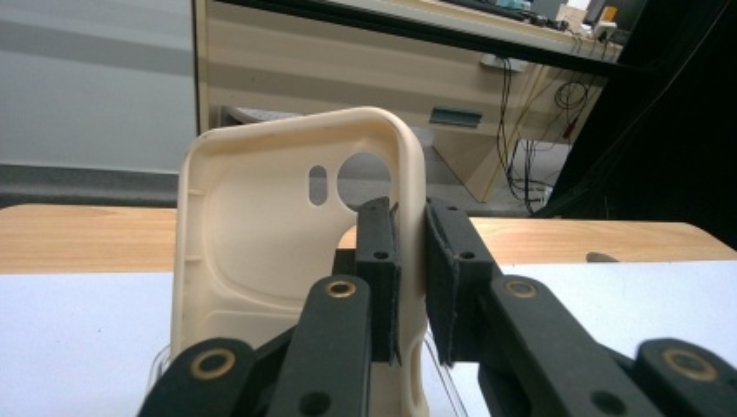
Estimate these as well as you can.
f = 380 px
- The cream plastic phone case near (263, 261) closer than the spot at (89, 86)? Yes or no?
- yes
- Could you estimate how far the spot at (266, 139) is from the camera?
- Maybe 12.0 cm.
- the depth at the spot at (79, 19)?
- Somewhere near 98.2 cm.
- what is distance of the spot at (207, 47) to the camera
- The camera is 112.0 cm from the spot at (207, 47).
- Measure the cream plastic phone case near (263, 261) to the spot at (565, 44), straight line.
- Estimated: 158.7 cm.
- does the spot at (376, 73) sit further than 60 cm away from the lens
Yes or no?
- yes
